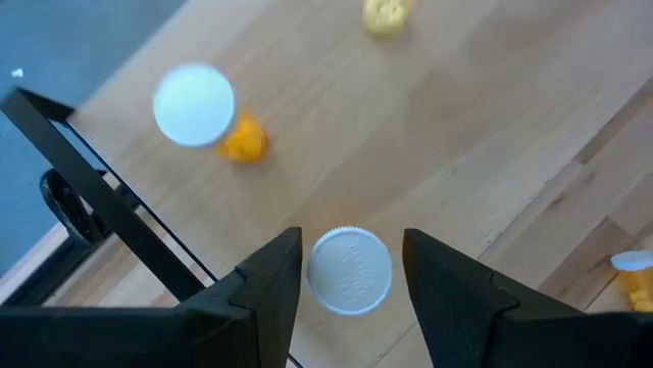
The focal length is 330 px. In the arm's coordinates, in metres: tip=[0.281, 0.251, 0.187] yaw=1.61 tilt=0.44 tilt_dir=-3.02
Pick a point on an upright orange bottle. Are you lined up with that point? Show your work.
Upright orange bottle: at (349, 270)
Spot straight below the gripper: (359, 244)
Gap right in the image ≈ -0.003 m
Gap up in the image ≈ -0.007 m
Image right, in the arm's axes = (cos(yaw), sin(yaw)) = (cos(1.61), sin(1.61)) = (-0.039, 0.999)
Image up, in the arm's axes = (-sin(yaw), cos(yaw)) = (-0.999, -0.039)
Move = gap right * image right + gap up * image up = -0.003 * (-0.039, 0.999) + (-0.007) * (-0.999, -0.039) = (0.007, -0.003) m
Goal = tip + move = (0.281, 0.251) + (0.007, -0.003) = (0.288, 0.248) m
Distance to move = sqrt(0.007^2 + (-0.003)^2) = 0.008 m
Lined up (within 0.02 m)? 0.008 < 0.02, so yes
